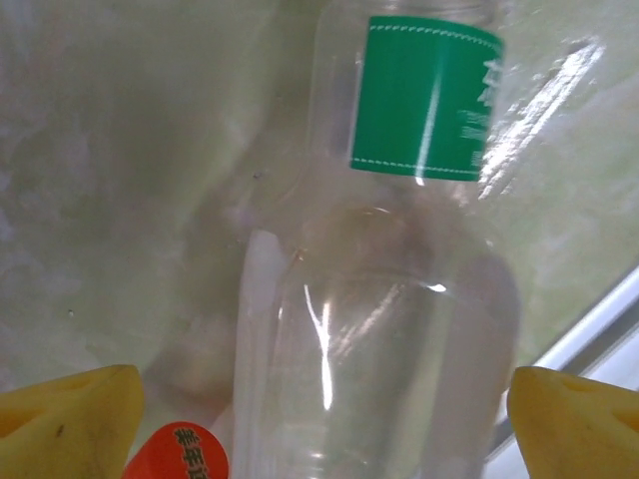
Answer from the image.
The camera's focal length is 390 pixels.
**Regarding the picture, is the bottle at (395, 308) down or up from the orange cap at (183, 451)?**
up

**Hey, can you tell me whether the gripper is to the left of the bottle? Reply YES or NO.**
YES

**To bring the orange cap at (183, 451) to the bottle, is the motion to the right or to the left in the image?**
right

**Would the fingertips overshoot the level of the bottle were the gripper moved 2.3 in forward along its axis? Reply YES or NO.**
YES

